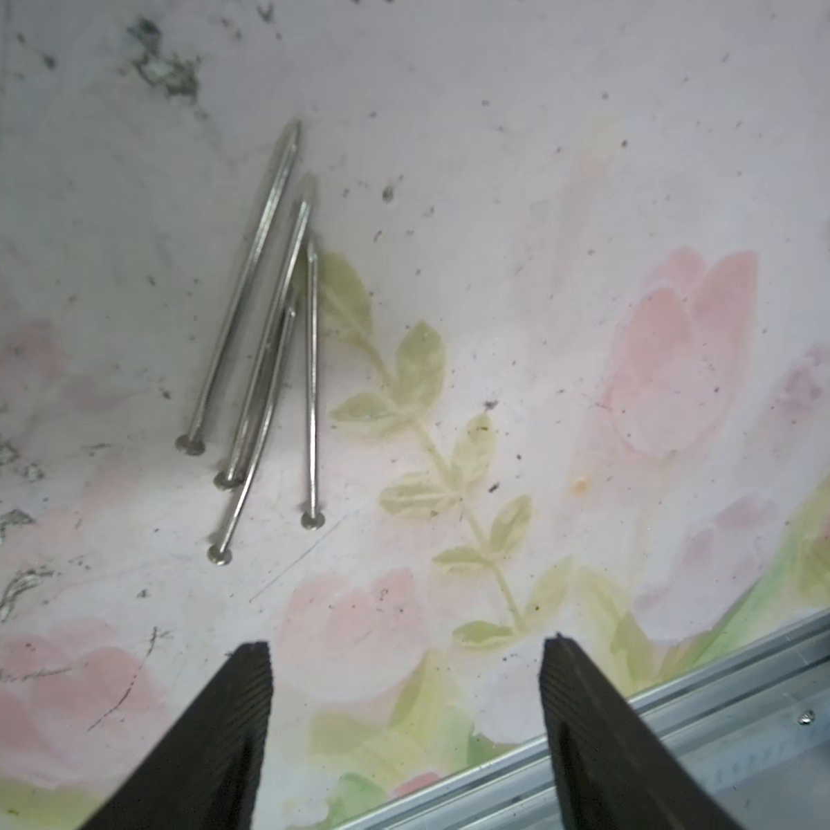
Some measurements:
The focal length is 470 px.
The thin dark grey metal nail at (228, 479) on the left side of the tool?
Yep
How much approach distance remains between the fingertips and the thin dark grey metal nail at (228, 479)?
0.041 m
